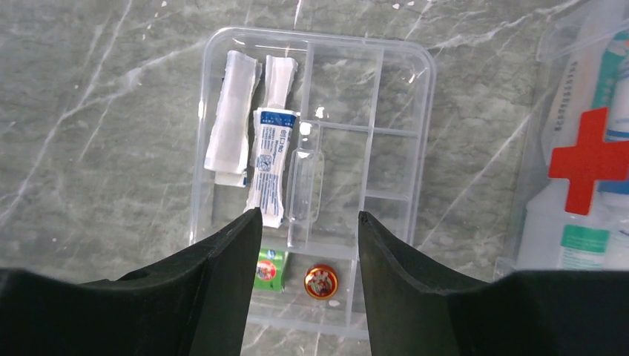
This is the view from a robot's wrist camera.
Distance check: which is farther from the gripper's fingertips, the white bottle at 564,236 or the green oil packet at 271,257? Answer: the white bottle
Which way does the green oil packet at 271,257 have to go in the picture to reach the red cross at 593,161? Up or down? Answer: up
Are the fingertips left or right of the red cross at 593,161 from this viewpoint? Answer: left
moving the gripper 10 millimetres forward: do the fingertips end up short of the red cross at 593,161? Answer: yes
